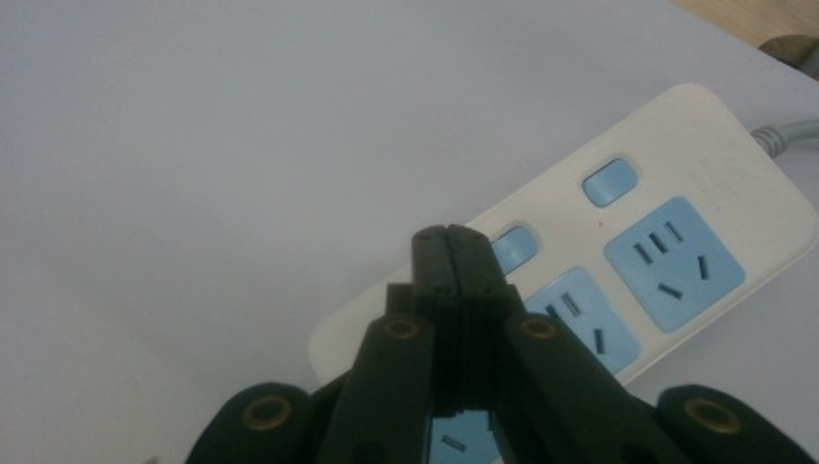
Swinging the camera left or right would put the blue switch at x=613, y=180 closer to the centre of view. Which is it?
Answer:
right
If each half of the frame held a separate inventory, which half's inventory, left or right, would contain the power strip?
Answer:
right
